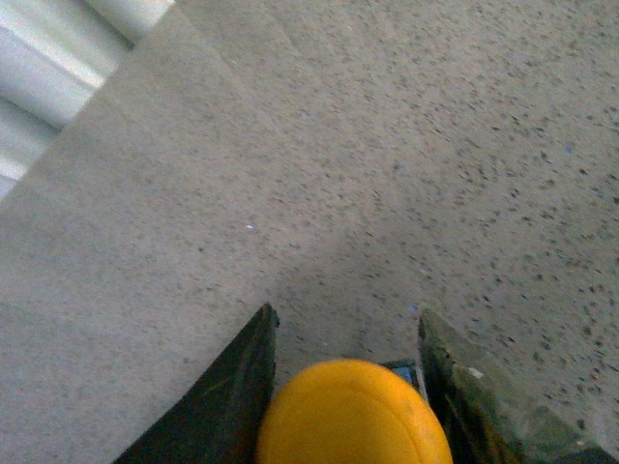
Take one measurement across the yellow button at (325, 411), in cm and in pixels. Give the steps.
True size ≈ 3.1 cm
Endpoints: (266, 411), (432, 411)
Size in the image = 432 - 266 = 166 px
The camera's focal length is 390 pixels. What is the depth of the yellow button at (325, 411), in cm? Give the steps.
Distance = focal length * true size / size in the image = 390 * 3.1 / 166 = 7.3 cm
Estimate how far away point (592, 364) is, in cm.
11.7
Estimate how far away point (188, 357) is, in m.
0.192
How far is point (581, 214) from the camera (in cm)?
13.5
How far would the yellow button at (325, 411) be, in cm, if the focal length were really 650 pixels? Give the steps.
Distance = focal length * true size / size in the image = 650 * 3.1 / 166 = 12.1 cm
